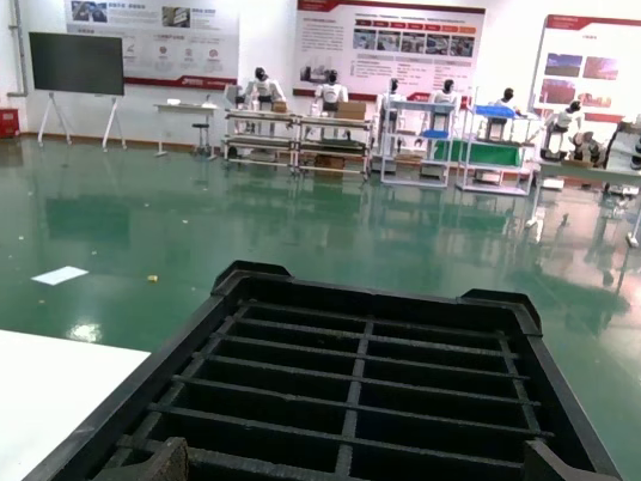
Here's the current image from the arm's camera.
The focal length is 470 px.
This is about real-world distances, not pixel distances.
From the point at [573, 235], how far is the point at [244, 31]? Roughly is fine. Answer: The point at [244, 31] lies at a distance from the point at [573, 235] of about 472 centimetres.
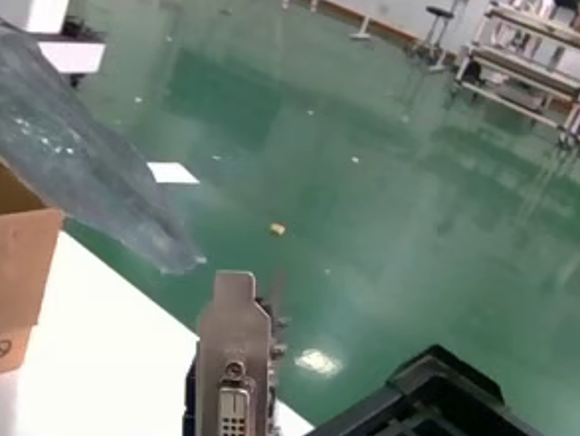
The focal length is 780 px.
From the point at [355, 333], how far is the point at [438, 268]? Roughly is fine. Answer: The point at [438, 268] lies at a distance from the point at [355, 333] of about 82 centimetres.
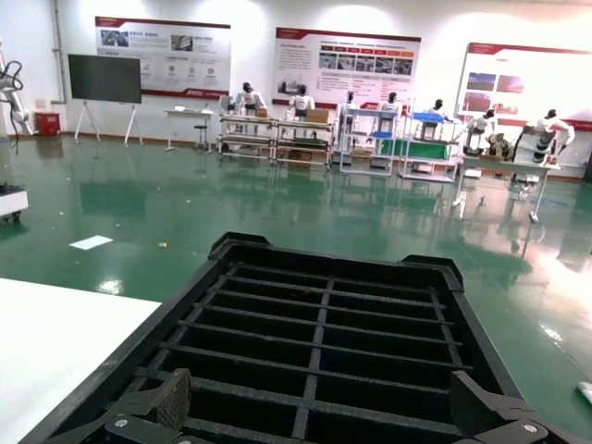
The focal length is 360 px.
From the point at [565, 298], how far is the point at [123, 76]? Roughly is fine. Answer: The point at [123, 76] lies at a distance from the point at [565, 298] of about 707 centimetres.
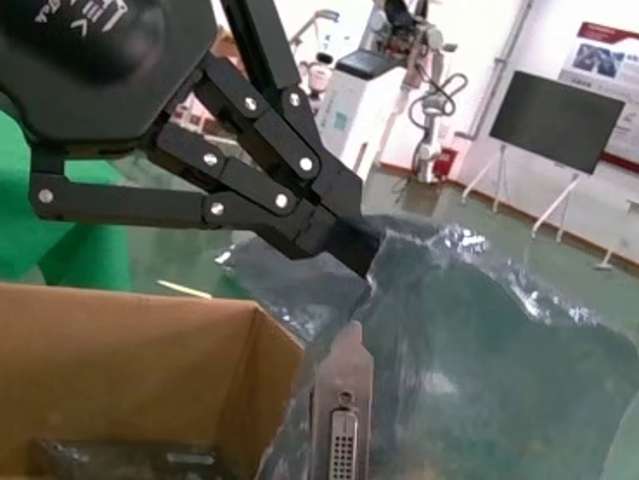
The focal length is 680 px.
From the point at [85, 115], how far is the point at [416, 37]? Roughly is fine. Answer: The point at [416, 37] lies at a distance from the point at [85, 115] of about 458 centimetres.
